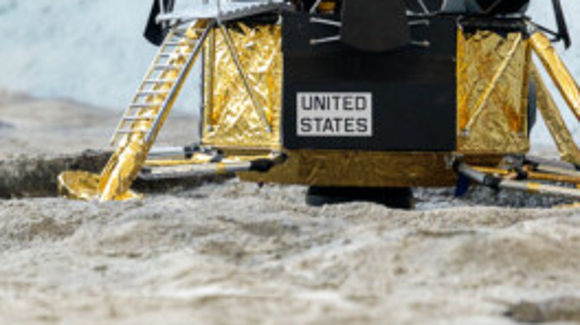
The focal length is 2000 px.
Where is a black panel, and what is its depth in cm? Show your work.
Location: (376, 80)
Opposite edges: (284, 82), (453, 97)
Apparent span = √((453 - 284)² + (97 - 82)²) = 170 px
Real span ≈ 15.4 cm
Distance = focal length × real span / apparent span = 2000 × 15.4 / 170 = 181.2 cm
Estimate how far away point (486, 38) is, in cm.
189.3
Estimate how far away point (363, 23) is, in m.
1.787
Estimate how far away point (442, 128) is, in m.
1.829
